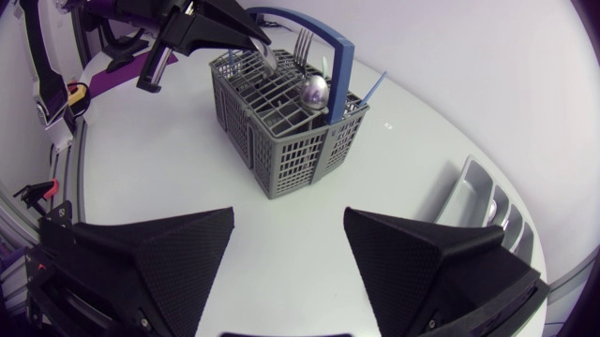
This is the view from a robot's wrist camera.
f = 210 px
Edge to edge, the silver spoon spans 1.1 inches.
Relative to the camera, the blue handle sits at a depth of 6.9 inches.
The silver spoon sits 7.7 inches from the camera.
